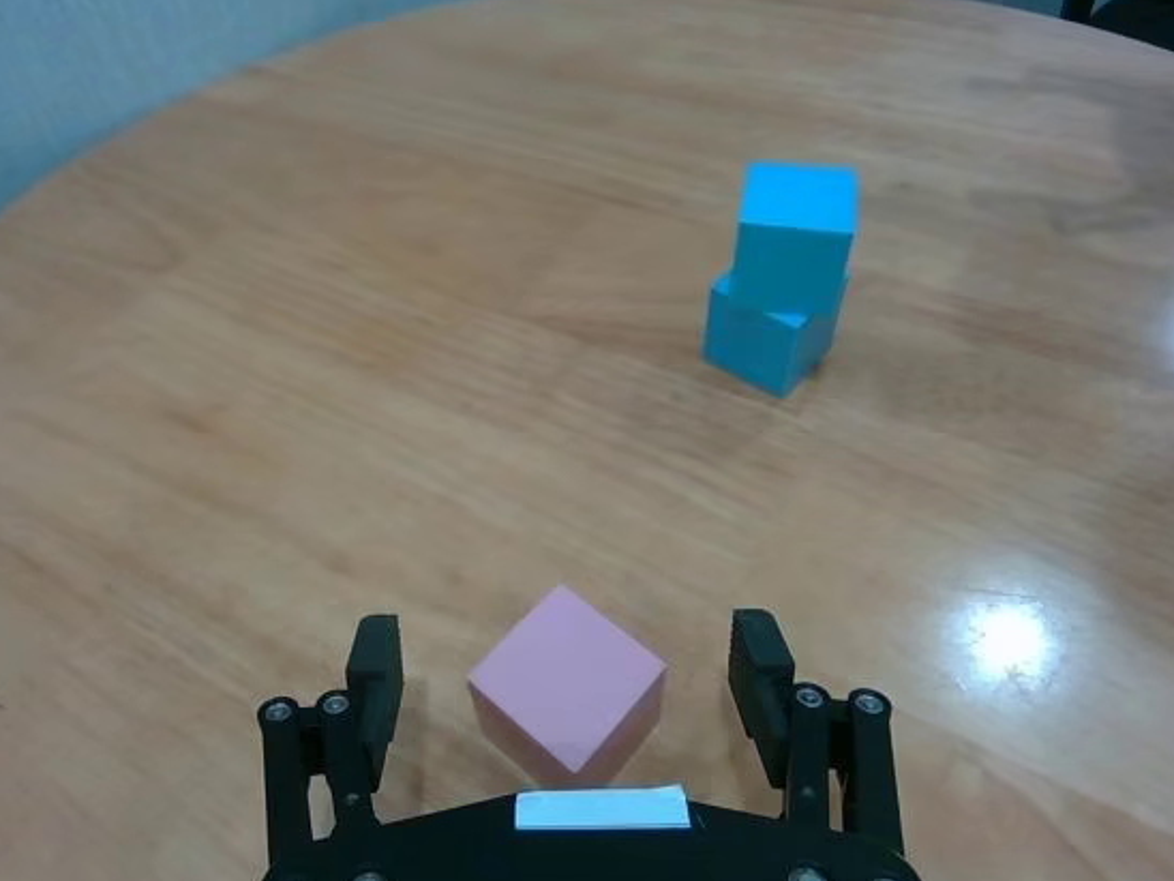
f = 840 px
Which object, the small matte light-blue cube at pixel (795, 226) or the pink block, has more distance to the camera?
the small matte light-blue cube

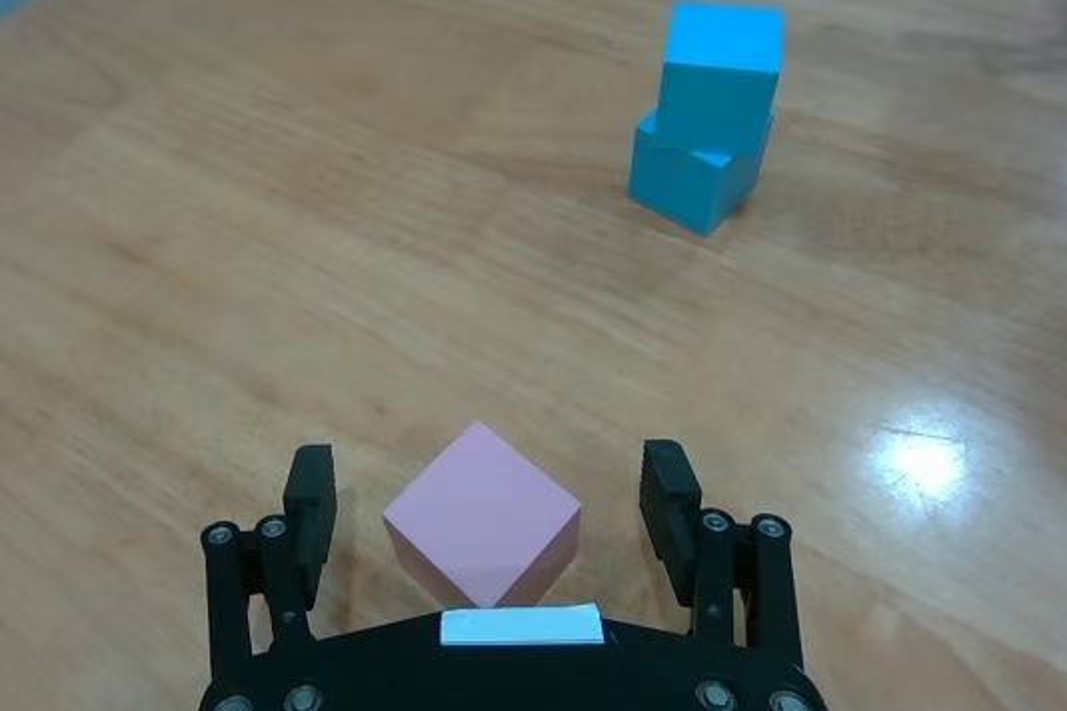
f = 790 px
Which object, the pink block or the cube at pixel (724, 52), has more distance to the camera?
the cube

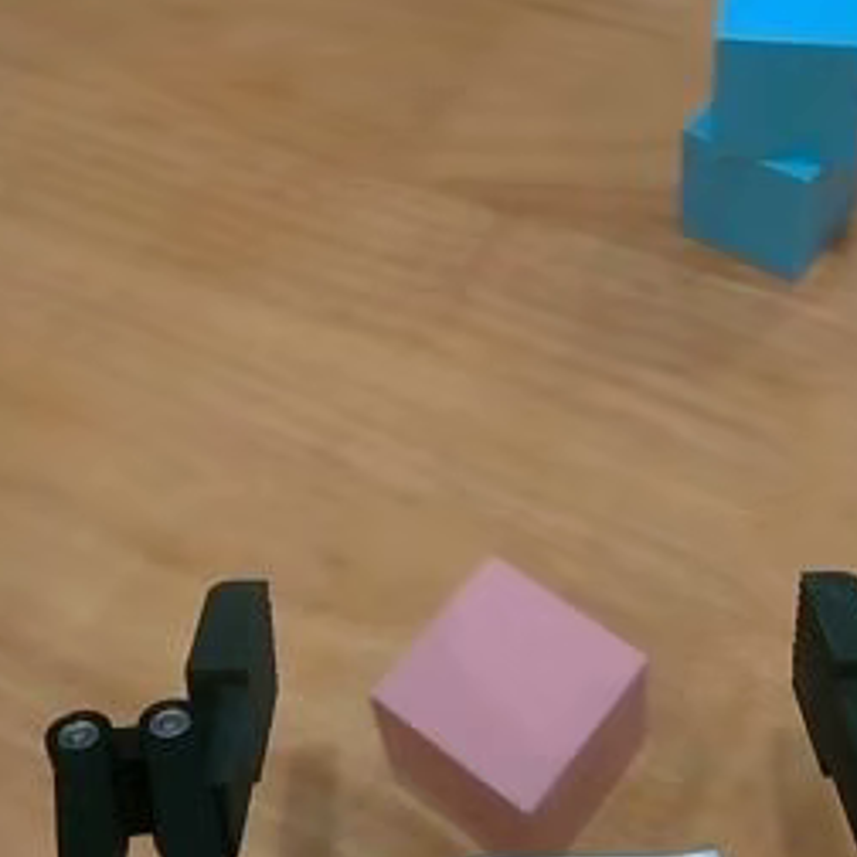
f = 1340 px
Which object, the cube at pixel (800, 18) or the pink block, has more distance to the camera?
the cube

